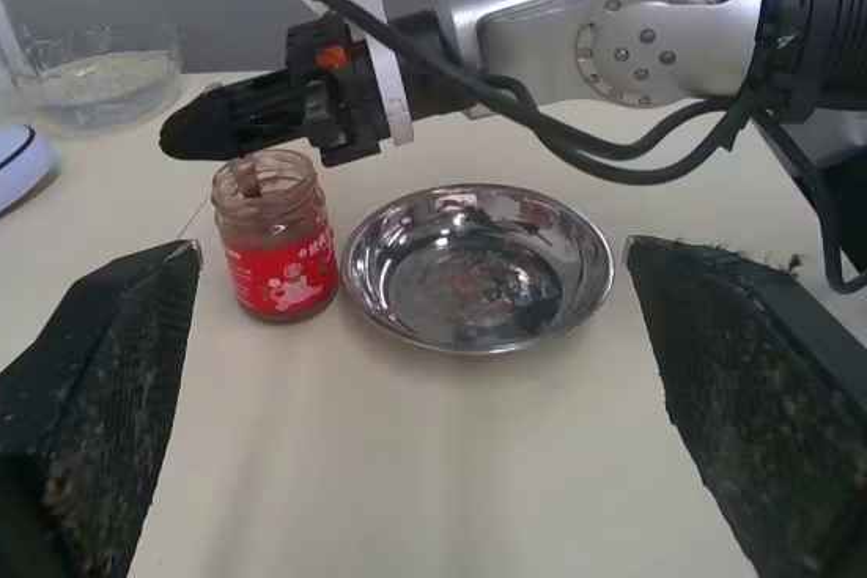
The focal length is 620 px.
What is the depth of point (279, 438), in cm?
27.3
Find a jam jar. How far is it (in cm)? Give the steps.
Pixel: (277, 235)
Opposite edges: (224, 248), (329, 226)
Span in pixels = √((329 − 224)² + (248 − 226)²) = 107 px
Real span ≈ 5.4 cm
Depth = focal length × real span / span in pixels = 620 × 5.4 / 107 = 31.3 cm
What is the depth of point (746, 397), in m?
0.071
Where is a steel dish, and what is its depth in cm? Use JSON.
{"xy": [477, 268], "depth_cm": 34.2}
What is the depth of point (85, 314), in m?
0.071
